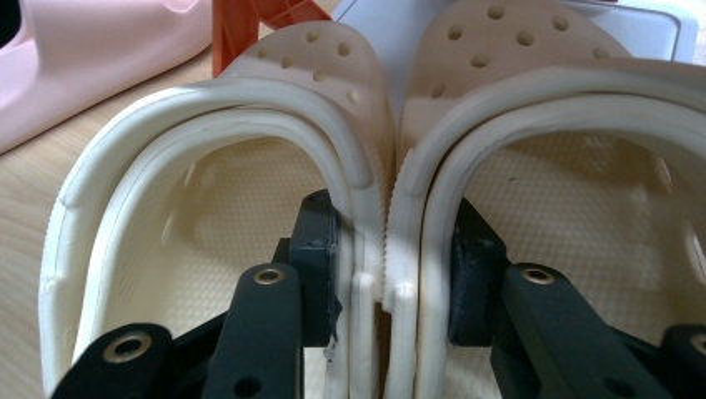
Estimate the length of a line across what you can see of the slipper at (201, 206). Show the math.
Physical span ≈ 8.7 cm
Endpoints: (55, 204), (383, 210)
Apparent span = √((383 − 55)² + (210 − 204)²) = 328 px
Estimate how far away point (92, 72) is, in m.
0.272
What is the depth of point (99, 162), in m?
0.093
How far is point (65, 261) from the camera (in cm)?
9.9
